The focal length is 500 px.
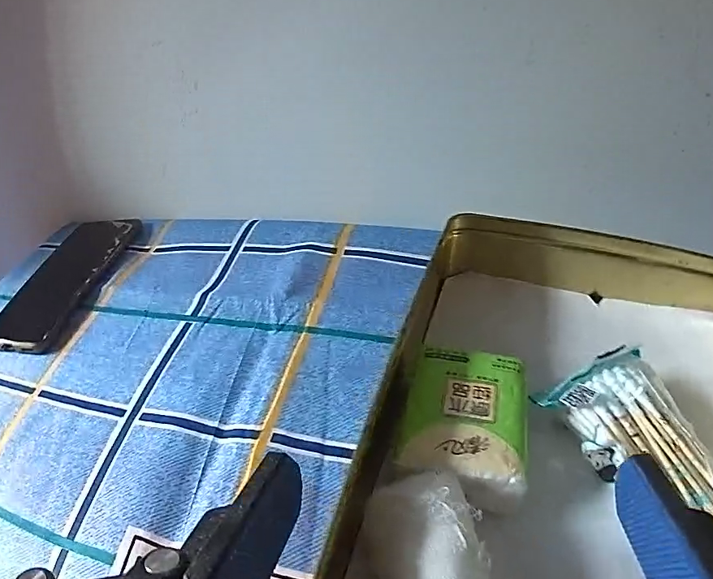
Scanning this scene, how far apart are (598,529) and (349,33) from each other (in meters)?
0.316

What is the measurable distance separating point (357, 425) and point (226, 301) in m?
0.130

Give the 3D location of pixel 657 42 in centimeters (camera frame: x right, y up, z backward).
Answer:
(18.6, 16.8, -25.4)

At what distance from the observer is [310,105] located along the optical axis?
336 millimetres

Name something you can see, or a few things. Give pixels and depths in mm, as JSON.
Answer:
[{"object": "green tissue pack", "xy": [468, 417], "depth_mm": 180}, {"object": "black phone", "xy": [62, 287], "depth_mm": 324}, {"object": "gold tin tray", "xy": [614, 247], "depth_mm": 266}]

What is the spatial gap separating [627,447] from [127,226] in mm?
391

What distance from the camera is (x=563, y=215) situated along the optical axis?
33.9 cm

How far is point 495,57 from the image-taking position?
0.290m

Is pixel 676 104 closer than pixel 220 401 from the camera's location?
No

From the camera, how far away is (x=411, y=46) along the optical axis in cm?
29.9

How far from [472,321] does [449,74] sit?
6.47 inches

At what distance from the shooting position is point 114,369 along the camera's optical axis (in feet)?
0.862

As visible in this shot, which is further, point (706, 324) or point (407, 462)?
point (706, 324)

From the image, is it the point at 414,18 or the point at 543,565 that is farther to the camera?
the point at 414,18

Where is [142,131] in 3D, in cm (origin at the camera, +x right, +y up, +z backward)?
(-18.0, 12.9, -37.1)

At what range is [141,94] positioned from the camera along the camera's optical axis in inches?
13.93

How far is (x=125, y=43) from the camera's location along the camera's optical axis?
1.087 ft

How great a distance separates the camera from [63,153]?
1.302ft
